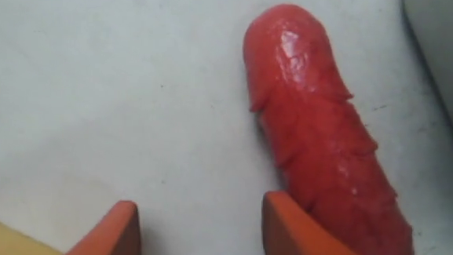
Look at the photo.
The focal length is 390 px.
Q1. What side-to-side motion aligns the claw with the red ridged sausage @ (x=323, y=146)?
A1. right 3.2 cm

